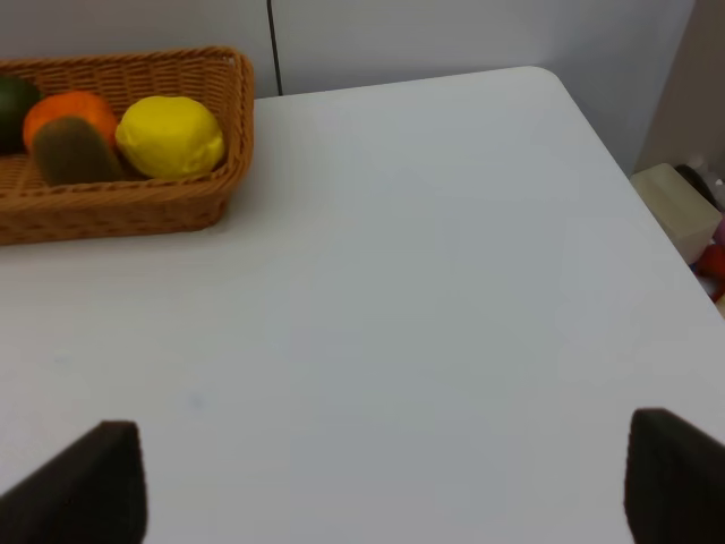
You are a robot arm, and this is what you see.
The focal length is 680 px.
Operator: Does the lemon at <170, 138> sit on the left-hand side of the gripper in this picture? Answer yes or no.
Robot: yes
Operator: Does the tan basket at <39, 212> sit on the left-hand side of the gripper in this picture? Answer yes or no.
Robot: yes
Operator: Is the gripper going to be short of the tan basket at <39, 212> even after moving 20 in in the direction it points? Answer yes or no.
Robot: no
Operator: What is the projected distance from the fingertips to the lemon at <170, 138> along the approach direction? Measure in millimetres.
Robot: 412 mm
